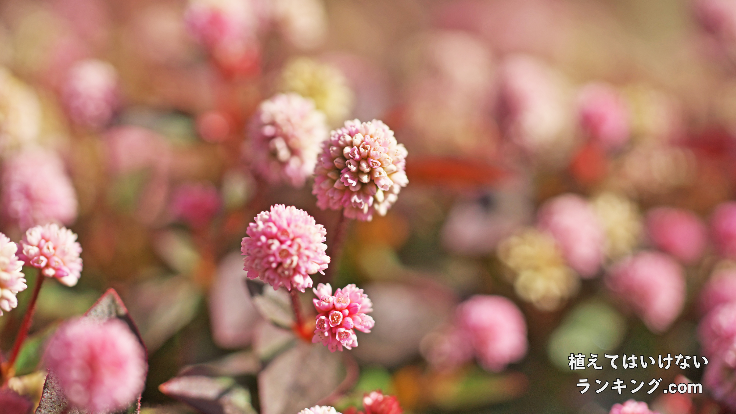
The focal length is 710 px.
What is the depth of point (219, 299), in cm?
9.0
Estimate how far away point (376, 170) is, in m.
0.069
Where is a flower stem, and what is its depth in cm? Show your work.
Pixel: (24, 326)
Edge pixels: (6, 379), (42, 275)
Size in the image = √((42 − 6)² + (379 − 275)²) = 110 px
Real size ≈ 1.1 cm
Distance from the camera = focal length × real size / size in the image = 710 × 1.1 / 110 = 7.1 cm
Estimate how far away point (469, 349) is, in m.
0.102
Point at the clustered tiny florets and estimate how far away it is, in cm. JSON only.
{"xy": [360, 170], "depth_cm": 7.0}
